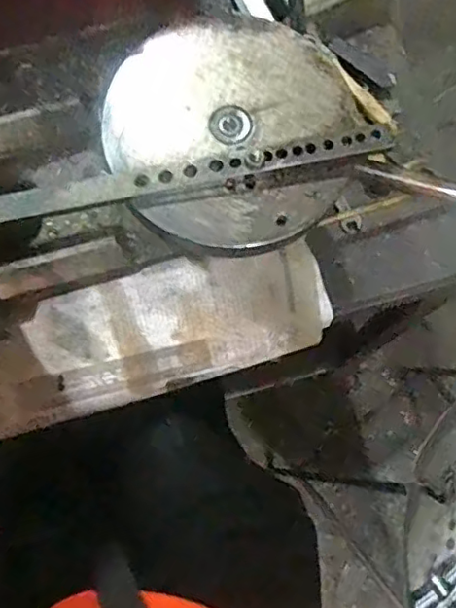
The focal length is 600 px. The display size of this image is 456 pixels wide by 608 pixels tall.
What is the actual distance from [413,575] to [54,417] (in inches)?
15.23

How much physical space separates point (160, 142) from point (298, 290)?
0.580 feet

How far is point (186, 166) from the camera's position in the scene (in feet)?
1.43

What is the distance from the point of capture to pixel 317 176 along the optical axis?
0.45m

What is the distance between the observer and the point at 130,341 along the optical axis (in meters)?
0.53

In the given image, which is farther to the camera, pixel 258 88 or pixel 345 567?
pixel 345 567

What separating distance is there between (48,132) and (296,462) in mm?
925

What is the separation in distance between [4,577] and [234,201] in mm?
429

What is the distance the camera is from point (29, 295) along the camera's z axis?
1.481ft

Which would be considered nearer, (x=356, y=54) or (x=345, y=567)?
(x=356, y=54)

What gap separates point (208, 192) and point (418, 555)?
0.42m

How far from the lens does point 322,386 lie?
125.6 centimetres

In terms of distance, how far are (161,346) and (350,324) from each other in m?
0.61

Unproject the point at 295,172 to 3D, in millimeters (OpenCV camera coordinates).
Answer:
(49, -95, 442)

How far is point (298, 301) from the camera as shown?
21.18 inches

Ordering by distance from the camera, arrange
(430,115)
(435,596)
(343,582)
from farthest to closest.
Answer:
(430,115)
(343,582)
(435,596)

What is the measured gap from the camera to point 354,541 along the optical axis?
118.9 cm

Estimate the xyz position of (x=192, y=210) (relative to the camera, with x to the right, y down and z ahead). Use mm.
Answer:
(-26, -67, 435)

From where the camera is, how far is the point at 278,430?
1.25m

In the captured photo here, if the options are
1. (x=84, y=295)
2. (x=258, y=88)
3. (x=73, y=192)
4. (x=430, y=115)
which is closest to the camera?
(x=73, y=192)

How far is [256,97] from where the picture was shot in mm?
465

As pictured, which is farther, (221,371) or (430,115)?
(430,115)

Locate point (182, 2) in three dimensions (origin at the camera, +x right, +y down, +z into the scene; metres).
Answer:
(-0.045, -0.293, 0.595)
